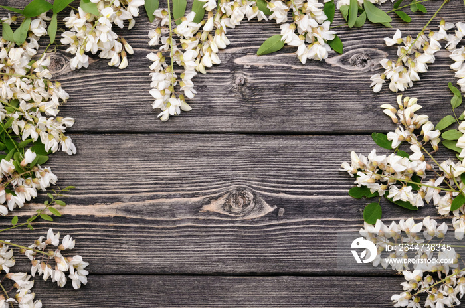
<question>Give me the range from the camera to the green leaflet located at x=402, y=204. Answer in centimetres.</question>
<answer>40.7 cm.</answer>
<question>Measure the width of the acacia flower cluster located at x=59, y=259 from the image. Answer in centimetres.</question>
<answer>4.8 cm.</answer>
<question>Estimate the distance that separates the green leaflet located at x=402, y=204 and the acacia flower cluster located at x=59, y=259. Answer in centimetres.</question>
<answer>33.1 cm.</answer>
